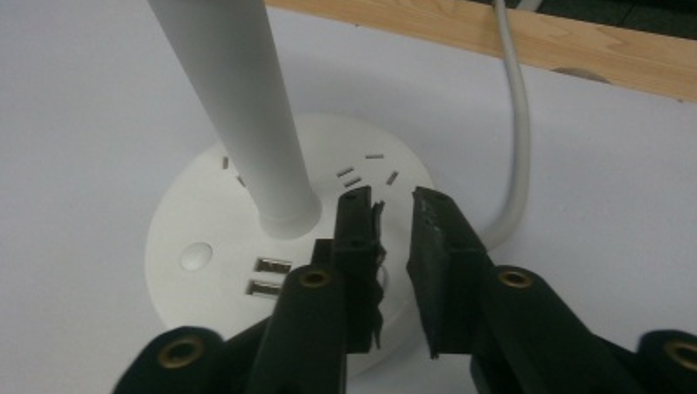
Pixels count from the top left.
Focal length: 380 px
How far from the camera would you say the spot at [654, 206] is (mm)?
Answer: 168
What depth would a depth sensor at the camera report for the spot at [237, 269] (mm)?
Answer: 136
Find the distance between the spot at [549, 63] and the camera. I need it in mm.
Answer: 265
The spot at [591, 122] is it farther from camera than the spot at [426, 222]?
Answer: yes
